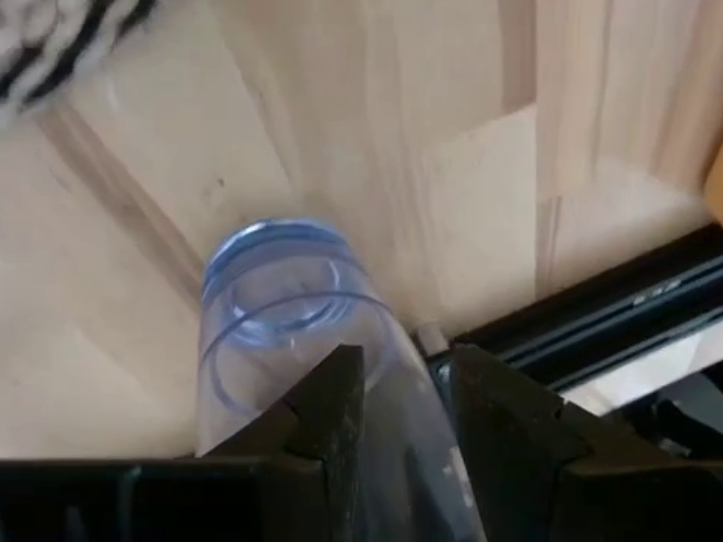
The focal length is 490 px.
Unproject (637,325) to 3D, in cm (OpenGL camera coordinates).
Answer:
(15.6, -3.1, -27.0)

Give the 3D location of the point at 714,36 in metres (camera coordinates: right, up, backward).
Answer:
(0.133, 0.088, -0.181)

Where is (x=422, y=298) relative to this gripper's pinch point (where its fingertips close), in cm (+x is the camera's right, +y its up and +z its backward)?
(1.6, 0.7, -11.0)

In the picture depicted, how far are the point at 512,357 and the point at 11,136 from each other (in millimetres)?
221

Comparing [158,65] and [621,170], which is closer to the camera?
[158,65]

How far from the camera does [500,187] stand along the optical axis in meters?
0.193

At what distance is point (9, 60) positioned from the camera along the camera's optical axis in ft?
0.376

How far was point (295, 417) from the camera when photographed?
0.070 m

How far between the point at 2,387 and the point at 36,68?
0.118 metres

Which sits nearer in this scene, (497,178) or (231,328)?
(231,328)

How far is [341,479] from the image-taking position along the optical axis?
75mm

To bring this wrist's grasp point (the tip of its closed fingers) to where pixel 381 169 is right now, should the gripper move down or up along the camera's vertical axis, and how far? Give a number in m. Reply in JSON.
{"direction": "up", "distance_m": 0.055}

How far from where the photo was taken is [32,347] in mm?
168

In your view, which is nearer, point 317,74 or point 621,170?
point 317,74

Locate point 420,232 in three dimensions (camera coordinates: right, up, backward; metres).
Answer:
(0.024, 0.015, -0.194)

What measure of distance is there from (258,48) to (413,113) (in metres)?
0.054

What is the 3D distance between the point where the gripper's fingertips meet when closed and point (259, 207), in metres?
0.082

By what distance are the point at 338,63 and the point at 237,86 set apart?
3.0cm

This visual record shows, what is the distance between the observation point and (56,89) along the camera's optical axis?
4.83 inches

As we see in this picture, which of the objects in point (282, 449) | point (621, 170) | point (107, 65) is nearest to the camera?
point (282, 449)

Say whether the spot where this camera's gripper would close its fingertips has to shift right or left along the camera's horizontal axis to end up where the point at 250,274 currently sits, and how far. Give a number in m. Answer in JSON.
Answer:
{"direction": "left", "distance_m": 0.046}

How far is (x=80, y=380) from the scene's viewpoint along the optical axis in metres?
0.184

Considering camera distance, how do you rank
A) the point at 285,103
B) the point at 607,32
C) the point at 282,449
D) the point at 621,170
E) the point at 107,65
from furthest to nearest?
the point at 621,170 > the point at 607,32 > the point at 285,103 > the point at 107,65 > the point at 282,449

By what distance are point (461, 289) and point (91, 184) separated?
0.503 ft

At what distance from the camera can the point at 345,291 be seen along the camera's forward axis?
146mm

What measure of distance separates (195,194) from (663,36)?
0.569 ft

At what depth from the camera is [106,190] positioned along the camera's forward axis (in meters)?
0.143
